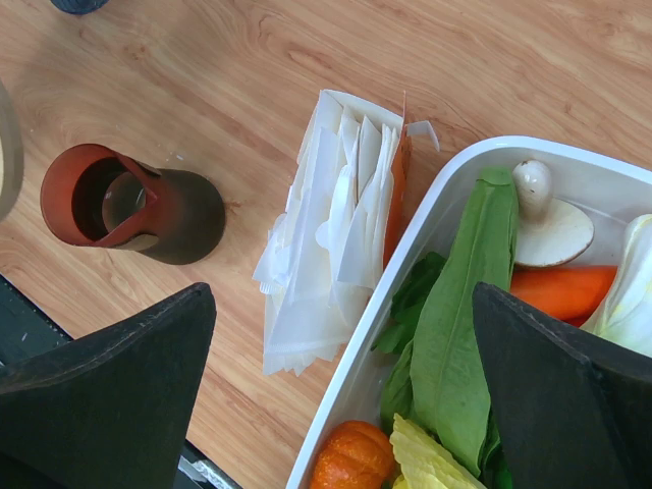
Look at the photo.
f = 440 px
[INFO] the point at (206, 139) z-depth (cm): 43.4
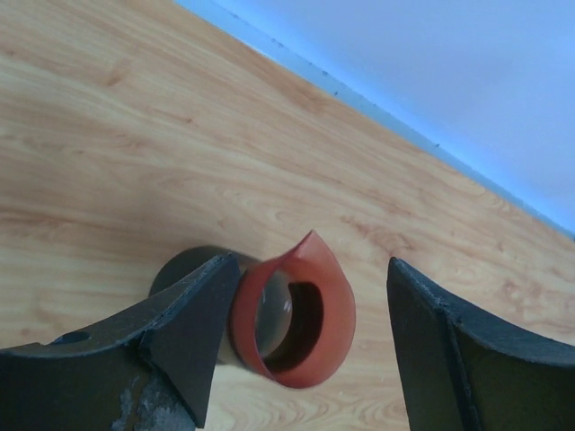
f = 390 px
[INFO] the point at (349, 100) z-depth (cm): 44.3
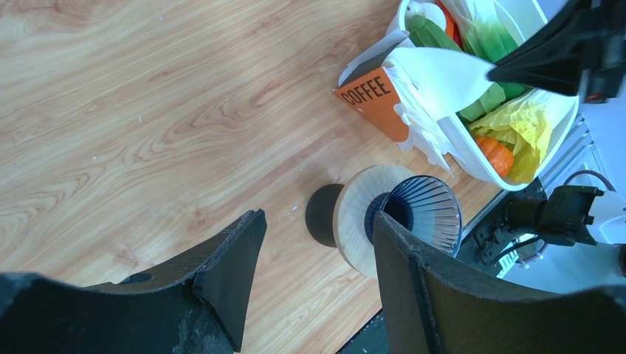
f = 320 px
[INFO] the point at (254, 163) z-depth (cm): 42.3
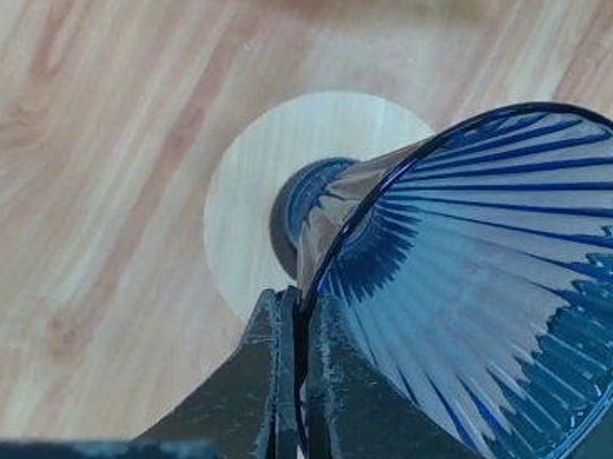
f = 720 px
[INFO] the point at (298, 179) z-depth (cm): 31.8
